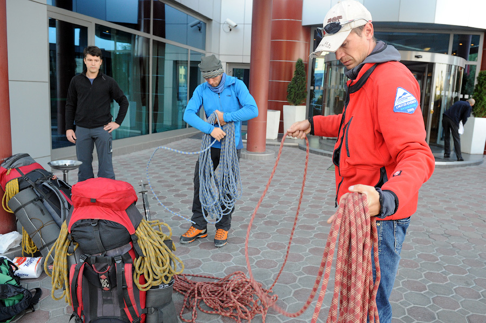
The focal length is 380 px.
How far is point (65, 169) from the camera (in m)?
3.621
